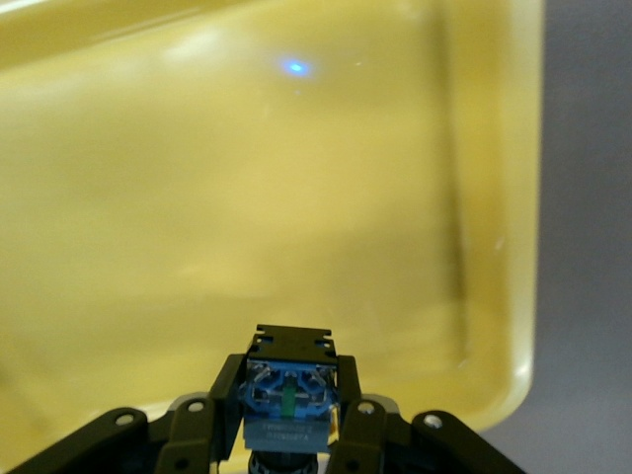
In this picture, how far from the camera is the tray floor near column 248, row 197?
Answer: ~18.9 cm
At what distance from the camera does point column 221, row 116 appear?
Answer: ~17.1 cm
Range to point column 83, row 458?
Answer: ~9.4 cm
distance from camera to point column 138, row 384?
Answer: ~24.3 cm
